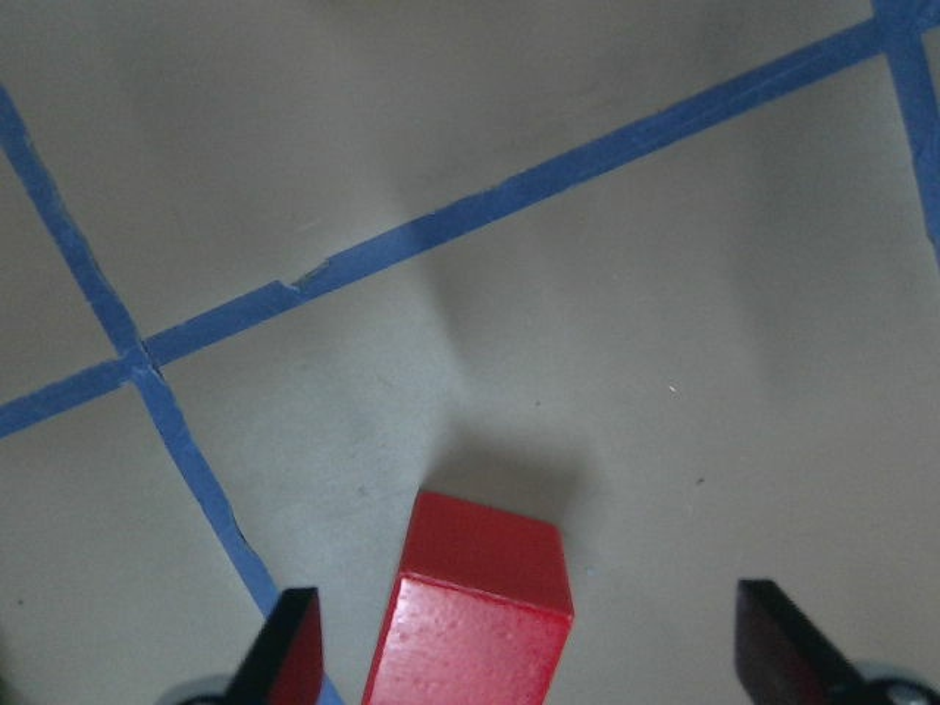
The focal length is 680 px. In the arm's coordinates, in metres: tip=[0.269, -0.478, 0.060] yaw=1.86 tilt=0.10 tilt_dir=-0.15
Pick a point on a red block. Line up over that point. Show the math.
Red block: at (481, 613)
Going straight down, the gripper lands at: (517, 483)
Offset right in the picture ≈ -0.011 m
Offset up in the picture ≈ -0.017 m
Picture right, in the arm's axes = (cos(yaw), sin(yaw)) = (cos(1.86), sin(1.86)) = (-0.285, 0.958)
Picture up, in the arm's axes = (-sin(yaw), cos(yaw)) = (-0.958, -0.285)
Move = offset right × picture right + offset up × picture up = -0.011 × (-0.285, 0.958) + (-0.017) × (-0.958, -0.285) = (0.019, -0.006) m
Target = tip + move = (0.269, -0.478) + (0.019, -0.006) = (0.288, -0.484) m
Length of the move = √(0.019² + (-0.006)²) = 0.01992 m
Already lined up (within 0.02 m)? 0.01992 < 0.02, so yes
